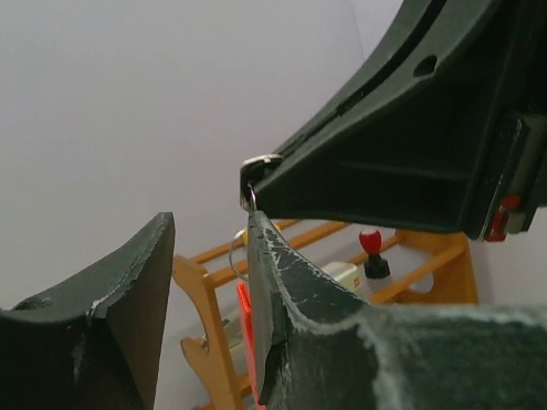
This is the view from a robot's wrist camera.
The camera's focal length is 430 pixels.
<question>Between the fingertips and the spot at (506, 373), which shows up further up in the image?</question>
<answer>the fingertips</answer>
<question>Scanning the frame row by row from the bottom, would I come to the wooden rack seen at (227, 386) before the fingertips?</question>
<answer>yes</answer>
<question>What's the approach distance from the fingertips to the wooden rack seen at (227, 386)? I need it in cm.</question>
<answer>5.3 centimeters</answer>
